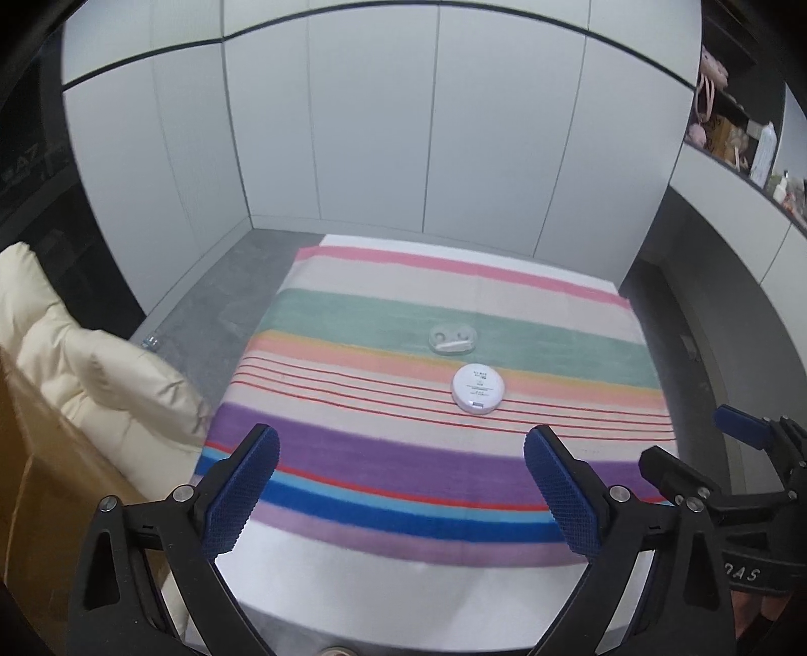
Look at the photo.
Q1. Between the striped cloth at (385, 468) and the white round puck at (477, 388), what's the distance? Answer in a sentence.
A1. It comes to 12.4 centimetres.

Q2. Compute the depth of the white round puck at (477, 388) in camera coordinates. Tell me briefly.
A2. 31.2 centimetres or so.

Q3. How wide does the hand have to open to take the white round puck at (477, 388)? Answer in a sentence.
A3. It measures about 5.7 centimetres.

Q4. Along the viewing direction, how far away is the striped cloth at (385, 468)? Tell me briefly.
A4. Depth: 27.1 centimetres.

